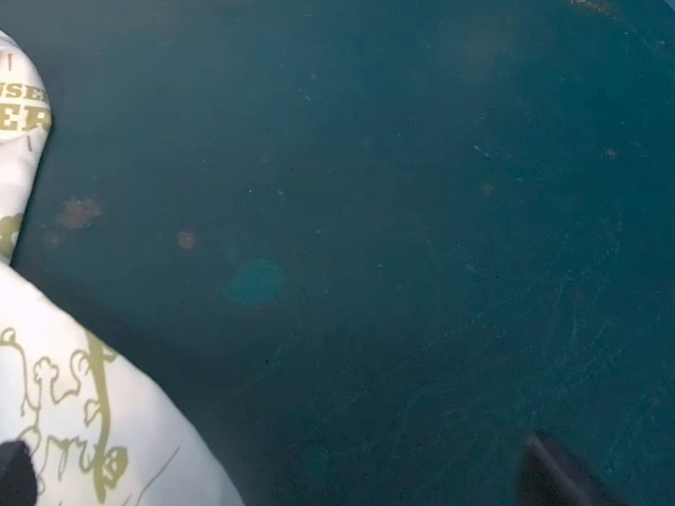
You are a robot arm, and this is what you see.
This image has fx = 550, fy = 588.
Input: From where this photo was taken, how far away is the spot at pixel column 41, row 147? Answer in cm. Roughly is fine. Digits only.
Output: 20
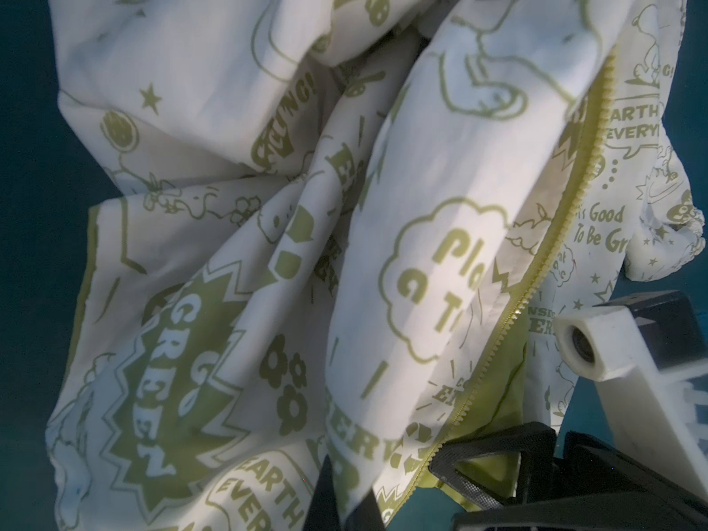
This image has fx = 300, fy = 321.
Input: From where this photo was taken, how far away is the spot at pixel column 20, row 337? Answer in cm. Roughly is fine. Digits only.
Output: 10
